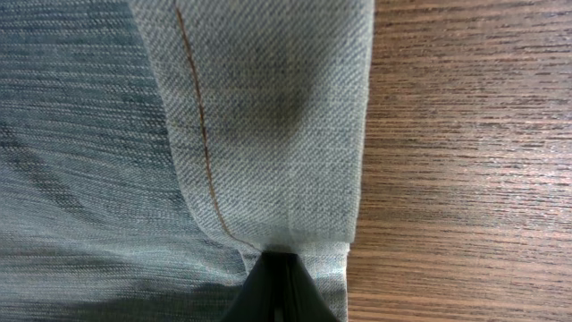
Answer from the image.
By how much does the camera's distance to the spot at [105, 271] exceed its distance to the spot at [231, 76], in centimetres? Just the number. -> 5.2
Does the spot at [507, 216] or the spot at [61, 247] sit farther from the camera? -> spot at [61, 247]
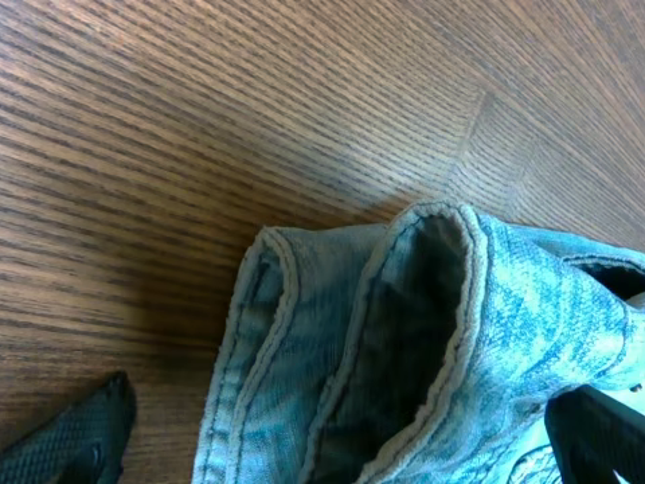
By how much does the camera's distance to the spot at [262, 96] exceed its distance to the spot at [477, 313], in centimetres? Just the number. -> 3.3
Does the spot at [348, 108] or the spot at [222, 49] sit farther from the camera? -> spot at [348, 108]
